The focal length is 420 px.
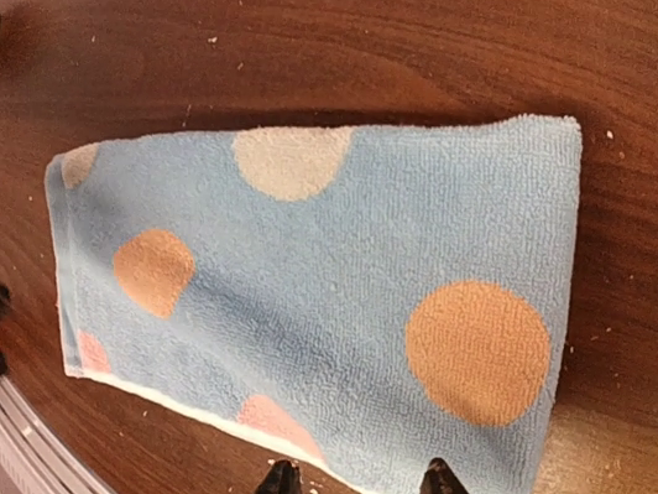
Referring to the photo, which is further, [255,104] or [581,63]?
[255,104]

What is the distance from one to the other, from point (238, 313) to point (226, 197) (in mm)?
44

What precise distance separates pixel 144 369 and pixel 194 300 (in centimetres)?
5.5

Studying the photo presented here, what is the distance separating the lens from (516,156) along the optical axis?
106 millimetres

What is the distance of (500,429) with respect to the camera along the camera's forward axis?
0.110 m

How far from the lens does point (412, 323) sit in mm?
127

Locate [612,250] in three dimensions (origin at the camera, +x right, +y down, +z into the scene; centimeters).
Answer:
(9.5, 0.1, 11.9)

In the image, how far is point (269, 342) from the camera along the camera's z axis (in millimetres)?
149

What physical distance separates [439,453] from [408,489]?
0.73 inches

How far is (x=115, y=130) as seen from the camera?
0.217 m

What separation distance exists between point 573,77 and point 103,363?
0.252 m

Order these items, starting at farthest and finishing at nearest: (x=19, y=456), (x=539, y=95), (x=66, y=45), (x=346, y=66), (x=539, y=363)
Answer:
1. (x=19, y=456)
2. (x=66, y=45)
3. (x=346, y=66)
4. (x=539, y=95)
5. (x=539, y=363)

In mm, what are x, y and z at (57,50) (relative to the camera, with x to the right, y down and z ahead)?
(-216, -154, 259)

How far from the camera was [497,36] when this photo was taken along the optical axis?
134 millimetres

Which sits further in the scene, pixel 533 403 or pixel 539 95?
pixel 539 95

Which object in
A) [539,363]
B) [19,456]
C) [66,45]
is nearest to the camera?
[539,363]

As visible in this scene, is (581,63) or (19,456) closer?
(581,63)

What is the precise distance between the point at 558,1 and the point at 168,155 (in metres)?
0.167

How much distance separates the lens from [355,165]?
13.1 cm

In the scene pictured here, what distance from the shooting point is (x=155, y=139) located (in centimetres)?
16.9

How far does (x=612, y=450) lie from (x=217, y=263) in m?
0.167

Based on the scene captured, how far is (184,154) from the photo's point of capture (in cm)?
16.1

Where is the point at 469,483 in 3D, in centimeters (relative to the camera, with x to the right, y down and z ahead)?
(4.3, 7.4, 11.2)
